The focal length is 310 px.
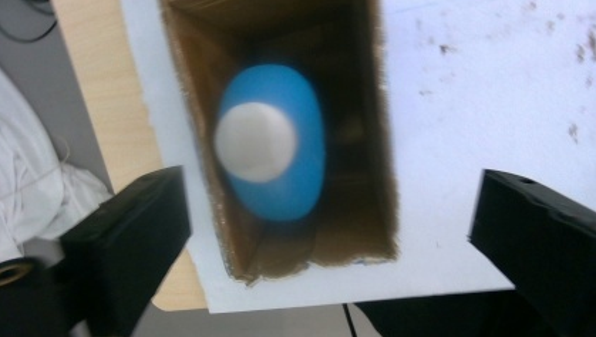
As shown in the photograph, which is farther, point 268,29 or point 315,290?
point 315,290

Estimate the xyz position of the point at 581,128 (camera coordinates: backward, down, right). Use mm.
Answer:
(-284, -37, 263)

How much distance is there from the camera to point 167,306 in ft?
1.286

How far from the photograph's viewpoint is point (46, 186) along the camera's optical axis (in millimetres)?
1082

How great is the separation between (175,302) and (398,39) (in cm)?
39.5

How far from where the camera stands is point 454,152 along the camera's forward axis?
303mm

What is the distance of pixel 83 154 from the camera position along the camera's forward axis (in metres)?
1.100

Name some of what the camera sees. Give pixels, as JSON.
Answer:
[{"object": "bottle", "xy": [282, 162]}, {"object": "box", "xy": [370, 175]}]

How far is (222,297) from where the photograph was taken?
0.377 m

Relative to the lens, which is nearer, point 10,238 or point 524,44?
point 524,44

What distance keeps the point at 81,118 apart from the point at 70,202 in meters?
0.309

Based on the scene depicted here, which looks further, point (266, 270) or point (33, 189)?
point (33, 189)

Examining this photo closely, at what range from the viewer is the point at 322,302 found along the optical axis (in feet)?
1.187

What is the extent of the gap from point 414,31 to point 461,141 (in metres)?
0.114

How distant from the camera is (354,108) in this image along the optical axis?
0.296m

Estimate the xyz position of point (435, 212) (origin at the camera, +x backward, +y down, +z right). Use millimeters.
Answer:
(-320, 46, 144)

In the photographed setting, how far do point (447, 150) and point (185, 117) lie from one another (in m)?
0.271

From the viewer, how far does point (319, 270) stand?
0.352 meters
